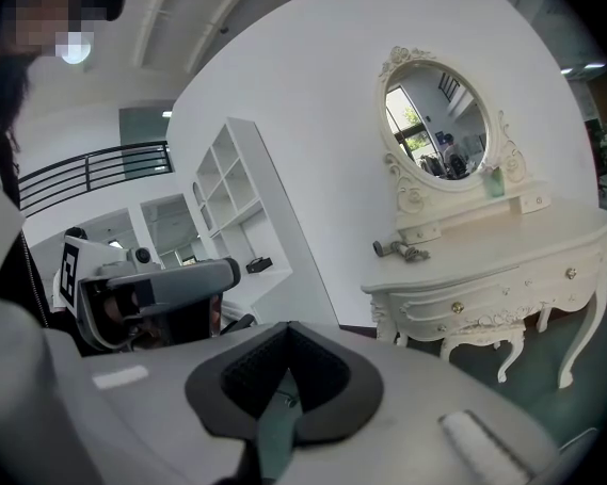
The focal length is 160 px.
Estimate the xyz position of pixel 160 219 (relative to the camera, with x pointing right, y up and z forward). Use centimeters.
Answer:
(-318.0, 52.8, 278.9)

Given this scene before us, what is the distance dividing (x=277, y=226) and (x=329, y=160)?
19.79 inches

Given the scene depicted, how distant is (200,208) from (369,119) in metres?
1.618

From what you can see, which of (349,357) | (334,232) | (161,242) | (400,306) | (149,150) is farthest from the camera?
(161,242)

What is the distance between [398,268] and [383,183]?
46.3cm

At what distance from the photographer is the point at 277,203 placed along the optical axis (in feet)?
3.403

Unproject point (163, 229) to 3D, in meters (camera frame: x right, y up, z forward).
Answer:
(-3.235, 0.297, 2.951)

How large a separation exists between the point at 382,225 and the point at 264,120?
3.540ft

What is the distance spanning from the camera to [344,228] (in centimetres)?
97.3

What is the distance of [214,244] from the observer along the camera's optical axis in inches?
61.66

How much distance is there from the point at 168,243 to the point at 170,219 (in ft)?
1.917

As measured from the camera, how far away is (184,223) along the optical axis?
3273 millimetres

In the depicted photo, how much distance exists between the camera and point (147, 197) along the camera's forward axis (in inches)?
73.14

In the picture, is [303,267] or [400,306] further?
[303,267]

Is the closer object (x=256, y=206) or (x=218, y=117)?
(x=256, y=206)

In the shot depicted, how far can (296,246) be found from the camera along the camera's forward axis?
108.0cm

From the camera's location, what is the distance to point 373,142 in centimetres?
70.4

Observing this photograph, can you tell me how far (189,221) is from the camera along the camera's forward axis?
3.375m

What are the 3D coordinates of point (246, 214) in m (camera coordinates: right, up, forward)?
(-0.448, 0.222, 1.217)

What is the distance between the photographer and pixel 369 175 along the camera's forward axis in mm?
781

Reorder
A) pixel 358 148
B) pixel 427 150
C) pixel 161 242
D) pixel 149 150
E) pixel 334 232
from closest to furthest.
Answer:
pixel 427 150 < pixel 358 148 < pixel 334 232 < pixel 149 150 < pixel 161 242

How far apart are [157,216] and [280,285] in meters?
3.482

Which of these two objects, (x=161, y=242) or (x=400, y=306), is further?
(x=161, y=242)
